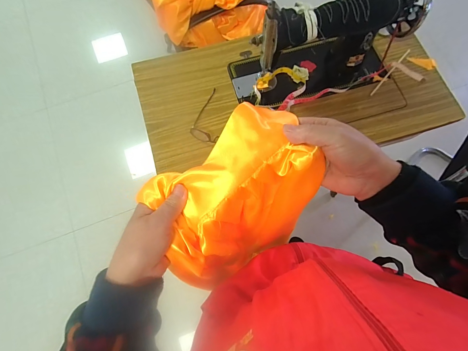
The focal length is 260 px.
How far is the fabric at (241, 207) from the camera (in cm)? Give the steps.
Endpoints: (171, 273), (319, 149)
Physical size ≈ 23.2 cm
Size in the image = √((319 - 171)² + (273 - 149)²) = 193 px
Depth = focal length · physical size / size in the image = 260 · 23.2 / 193 = 31.3 cm
